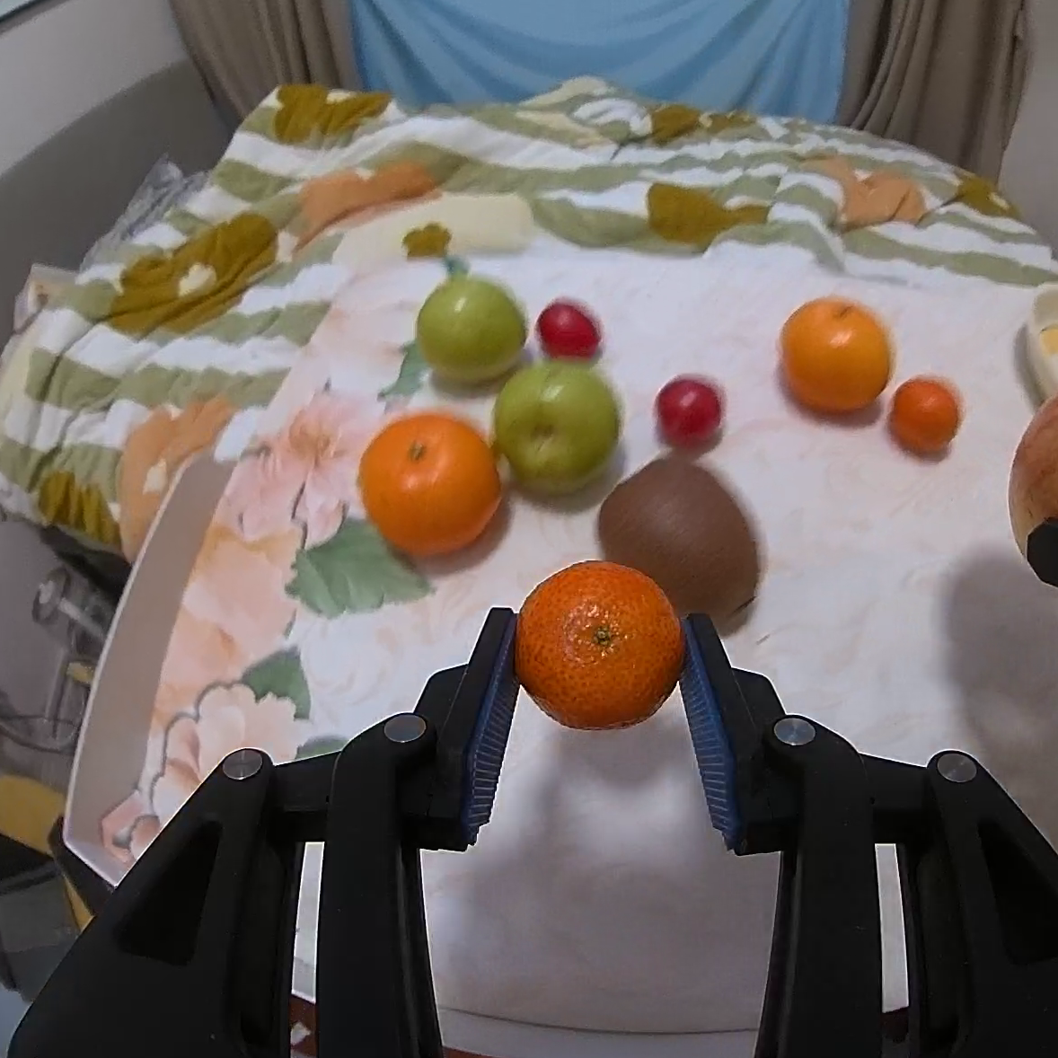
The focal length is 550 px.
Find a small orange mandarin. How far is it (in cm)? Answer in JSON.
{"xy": [597, 634], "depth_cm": 9.8}
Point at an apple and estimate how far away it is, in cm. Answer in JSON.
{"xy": [558, 415], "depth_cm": 20.7}
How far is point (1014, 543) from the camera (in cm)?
21.0
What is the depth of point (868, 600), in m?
0.201
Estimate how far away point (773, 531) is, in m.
0.221
